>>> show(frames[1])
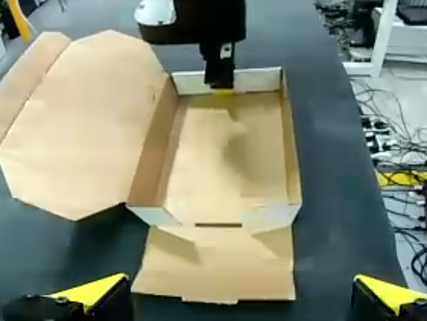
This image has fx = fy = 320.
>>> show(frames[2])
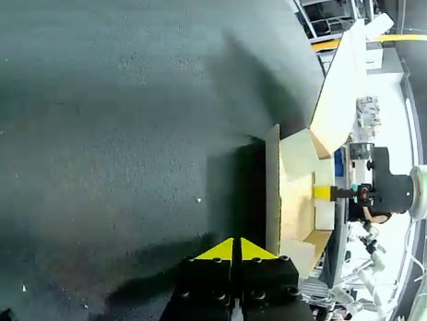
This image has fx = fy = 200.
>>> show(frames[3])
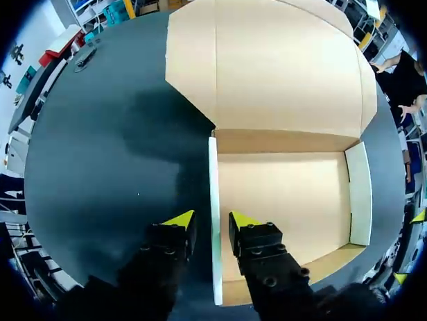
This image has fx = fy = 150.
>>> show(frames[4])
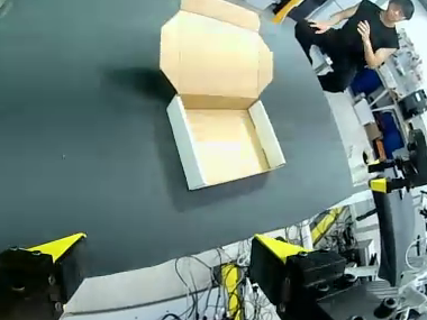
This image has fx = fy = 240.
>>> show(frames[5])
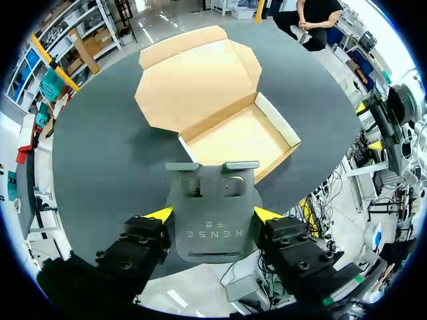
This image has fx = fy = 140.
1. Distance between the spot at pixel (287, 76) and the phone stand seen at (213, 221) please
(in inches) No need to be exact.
Approx. 18 inches.
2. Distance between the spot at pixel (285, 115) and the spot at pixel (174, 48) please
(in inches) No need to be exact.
Approx. 11 inches.
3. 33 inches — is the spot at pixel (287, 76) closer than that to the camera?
Yes.
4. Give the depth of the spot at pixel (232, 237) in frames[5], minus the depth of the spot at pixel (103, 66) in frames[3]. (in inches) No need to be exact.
-4 inches.
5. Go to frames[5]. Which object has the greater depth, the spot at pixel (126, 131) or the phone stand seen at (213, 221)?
The spot at pixel (126, 131).
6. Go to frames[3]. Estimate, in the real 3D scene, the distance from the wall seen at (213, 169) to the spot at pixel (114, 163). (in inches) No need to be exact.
Approx. 5 inches.
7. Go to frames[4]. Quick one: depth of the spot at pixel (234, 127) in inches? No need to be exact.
Approx. 18 inches.
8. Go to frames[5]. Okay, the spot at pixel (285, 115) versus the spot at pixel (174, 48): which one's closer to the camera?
The spot at pixel (174, 48).
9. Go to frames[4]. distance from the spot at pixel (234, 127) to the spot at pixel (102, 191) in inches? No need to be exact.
Approx. 11 inches.
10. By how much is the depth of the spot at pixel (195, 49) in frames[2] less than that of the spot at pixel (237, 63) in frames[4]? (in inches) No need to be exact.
12 inches.
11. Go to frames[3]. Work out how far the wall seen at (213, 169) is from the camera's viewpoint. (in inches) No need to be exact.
Approx. 4 inches.
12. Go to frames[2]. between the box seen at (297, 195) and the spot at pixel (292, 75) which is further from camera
The spot at pixel (292, 75).
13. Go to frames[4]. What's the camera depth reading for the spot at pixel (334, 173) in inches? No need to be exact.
Approx. 26 inches.
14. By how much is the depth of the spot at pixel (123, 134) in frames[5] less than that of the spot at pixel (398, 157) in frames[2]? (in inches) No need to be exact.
107 inches.
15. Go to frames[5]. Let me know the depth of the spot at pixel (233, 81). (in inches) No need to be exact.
Approx. 10 inches.
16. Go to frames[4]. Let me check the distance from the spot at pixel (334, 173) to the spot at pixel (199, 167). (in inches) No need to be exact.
Approx. 20 inches.
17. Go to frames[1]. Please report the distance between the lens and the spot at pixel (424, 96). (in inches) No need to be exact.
Approx. 58 inches.
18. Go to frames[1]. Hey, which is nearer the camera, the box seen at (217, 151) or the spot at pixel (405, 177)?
The box seen at (217, 151).
